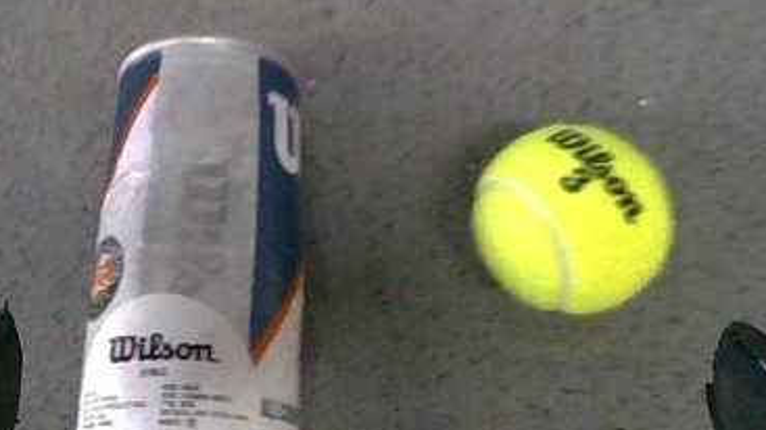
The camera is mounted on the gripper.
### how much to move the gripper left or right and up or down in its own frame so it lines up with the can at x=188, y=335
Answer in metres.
Left: 0.038 metres; down: 0.110 metres

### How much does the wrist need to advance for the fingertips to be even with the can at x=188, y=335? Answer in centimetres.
12.1 centimetres

